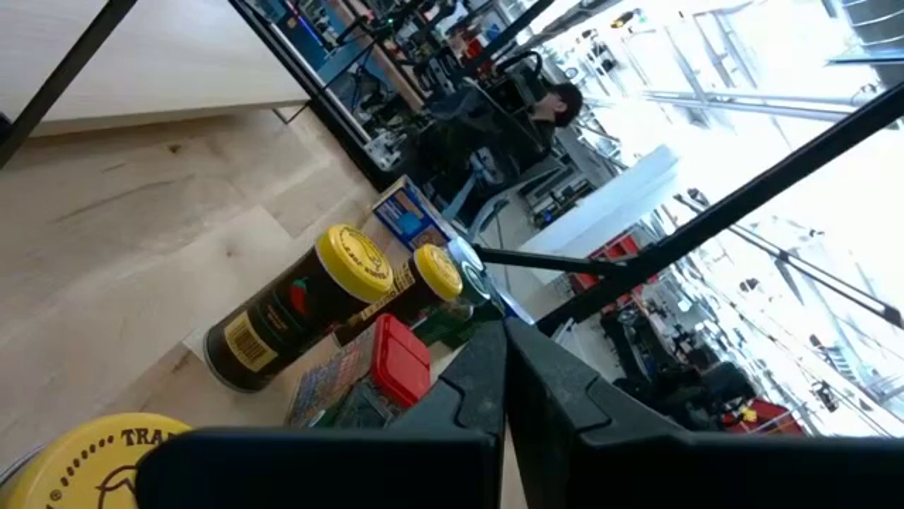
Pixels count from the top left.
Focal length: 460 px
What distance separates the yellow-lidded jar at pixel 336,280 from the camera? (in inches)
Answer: Roughly 10 in.
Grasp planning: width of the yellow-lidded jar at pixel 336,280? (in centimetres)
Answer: 4 cm
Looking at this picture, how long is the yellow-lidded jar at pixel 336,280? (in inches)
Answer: around 5 in
